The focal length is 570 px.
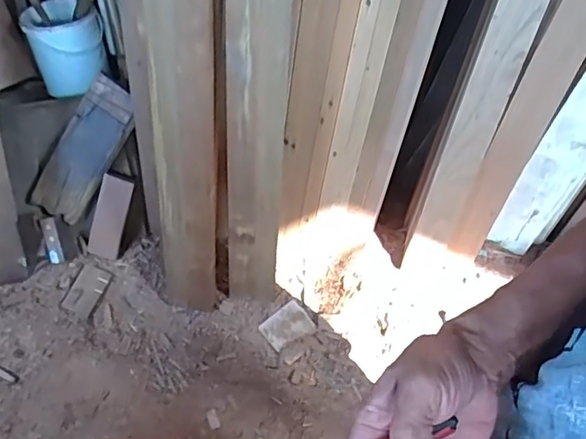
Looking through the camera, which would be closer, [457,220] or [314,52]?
[314,52]

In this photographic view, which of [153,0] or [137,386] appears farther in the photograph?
[137,386]

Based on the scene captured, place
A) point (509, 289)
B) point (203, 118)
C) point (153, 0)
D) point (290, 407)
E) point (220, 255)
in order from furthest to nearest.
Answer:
1. point (220, 255)
2. point (290, 407)
3. point (203, 118)
4. point (153, 0)
5. point (509, 289)

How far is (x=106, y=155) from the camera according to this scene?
141.8cm

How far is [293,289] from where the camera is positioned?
1521mm

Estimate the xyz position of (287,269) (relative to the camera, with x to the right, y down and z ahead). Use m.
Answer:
(-0.014, 0.138, 1.527)

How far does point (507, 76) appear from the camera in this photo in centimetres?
123.3

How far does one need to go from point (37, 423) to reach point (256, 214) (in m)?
0.72

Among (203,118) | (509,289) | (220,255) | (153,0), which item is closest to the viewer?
(509,289)

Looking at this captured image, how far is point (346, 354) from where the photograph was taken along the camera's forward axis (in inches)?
54.82

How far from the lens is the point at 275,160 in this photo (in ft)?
4.40

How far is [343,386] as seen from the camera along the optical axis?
136.1cm

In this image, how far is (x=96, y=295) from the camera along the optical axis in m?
1.45

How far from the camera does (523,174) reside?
4.731 feet

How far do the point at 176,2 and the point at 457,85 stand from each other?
0.71 metres

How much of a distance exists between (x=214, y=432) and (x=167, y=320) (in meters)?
0.31

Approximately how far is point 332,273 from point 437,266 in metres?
0.28

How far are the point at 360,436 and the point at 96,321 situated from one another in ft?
3.91

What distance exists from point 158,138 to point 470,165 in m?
0.69

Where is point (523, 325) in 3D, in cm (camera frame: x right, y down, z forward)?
(16.9, 7.9, 41.3)

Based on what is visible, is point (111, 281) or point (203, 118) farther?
point (111, 281)

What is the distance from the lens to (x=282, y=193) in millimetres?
1397

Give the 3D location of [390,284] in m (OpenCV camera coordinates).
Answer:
(0.255, 0.175, 1.488)
